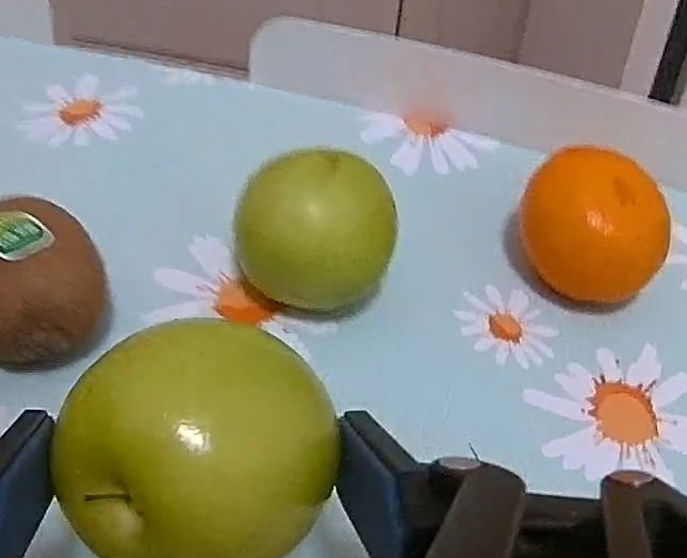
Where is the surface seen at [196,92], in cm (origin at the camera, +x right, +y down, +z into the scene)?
(-6.5, -8.4, 34.7)

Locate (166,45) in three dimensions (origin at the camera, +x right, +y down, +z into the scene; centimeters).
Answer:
(-31.3, -42.6, 137.5)

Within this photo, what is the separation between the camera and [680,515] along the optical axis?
3.39 inches

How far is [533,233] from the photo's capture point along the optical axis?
279 mm

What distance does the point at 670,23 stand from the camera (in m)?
0.37

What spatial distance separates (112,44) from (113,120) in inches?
46.42

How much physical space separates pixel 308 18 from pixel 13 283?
3.768 ft

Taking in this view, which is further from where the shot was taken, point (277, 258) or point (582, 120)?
point (582, 120)

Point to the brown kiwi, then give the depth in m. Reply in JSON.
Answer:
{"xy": [27, 280], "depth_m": 0.216}

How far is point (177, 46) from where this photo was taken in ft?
4.50

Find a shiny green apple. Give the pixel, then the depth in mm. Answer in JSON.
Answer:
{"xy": [196, 447], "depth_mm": 115}

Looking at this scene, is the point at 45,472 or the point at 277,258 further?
the point at 277,258

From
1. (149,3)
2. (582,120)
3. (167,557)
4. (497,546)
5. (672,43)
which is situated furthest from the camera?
(149,3)

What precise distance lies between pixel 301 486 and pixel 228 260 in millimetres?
166

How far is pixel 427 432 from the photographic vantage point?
24.0 cm

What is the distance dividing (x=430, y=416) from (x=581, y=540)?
0.15 m

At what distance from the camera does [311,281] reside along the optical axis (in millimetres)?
246

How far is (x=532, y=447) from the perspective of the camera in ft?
0.79

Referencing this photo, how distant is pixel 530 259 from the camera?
0.29 meters
